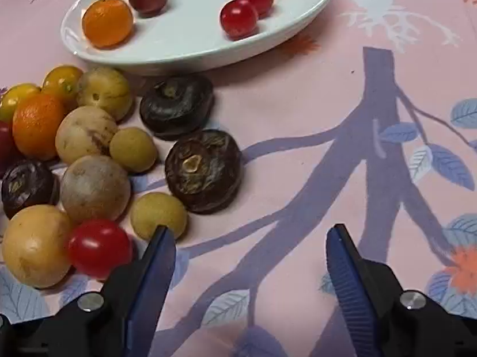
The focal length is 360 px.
Q: Suppose the image is rotated so its right edge becomes the top edge. Would the dark brown fruit at (204, 169) be above or below the small red tomato at (98, 244)?
A: above
Q: A person stands across from the camera looking straight at it. To that person, is the dark brown fruit at (204, 169) on the left or right side of the small red tomato at (98, 244)?
A: left
